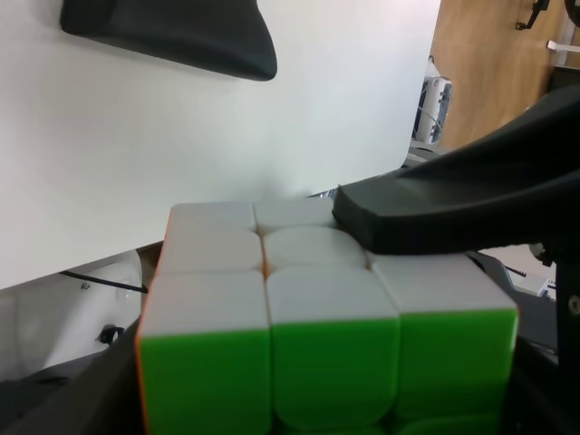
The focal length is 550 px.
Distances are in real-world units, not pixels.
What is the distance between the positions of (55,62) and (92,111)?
4.0cm

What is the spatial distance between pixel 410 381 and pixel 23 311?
1.672 ft

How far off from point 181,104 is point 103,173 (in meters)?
0.083

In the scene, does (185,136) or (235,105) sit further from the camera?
(235,105)

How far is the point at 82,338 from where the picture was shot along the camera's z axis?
0.581 m

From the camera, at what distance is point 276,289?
82 millimetres

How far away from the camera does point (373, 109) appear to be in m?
0.710

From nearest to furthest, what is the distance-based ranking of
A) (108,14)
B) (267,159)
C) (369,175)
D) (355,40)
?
(108,14) → (267,159) → (355,40) → (369,175)

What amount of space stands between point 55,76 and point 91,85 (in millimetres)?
26

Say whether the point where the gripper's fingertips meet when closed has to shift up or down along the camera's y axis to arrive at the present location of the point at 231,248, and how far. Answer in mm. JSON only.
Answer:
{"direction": "up", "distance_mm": 23}

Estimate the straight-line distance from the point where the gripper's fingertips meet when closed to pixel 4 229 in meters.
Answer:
0.272

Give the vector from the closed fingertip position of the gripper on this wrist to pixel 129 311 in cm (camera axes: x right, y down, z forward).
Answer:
(-18.9, 7.7, 50.8)

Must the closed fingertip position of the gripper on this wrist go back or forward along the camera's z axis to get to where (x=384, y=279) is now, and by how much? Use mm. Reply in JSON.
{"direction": "back", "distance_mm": 36}

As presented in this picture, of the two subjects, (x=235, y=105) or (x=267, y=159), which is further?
(x=267, y=159)

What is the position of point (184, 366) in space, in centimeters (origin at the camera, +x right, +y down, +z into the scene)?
(-1.4, 1.9, 7.2)

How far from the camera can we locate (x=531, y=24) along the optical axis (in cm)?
320.7

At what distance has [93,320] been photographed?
0.587 meters

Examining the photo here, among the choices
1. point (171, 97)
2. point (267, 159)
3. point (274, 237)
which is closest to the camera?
point (274, 237)

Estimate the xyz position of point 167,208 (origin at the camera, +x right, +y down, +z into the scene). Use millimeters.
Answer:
(-100, -8, 439)

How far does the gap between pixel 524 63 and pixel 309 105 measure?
341.6 cm

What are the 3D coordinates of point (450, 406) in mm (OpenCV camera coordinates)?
(23, 27, 80)

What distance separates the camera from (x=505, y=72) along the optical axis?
3.233m

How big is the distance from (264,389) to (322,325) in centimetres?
1.1

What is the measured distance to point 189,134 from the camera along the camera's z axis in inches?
17.20

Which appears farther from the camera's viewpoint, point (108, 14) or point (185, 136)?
point (185, 136)

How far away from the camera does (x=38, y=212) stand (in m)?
0.344

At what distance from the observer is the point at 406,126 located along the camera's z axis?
0.819 m
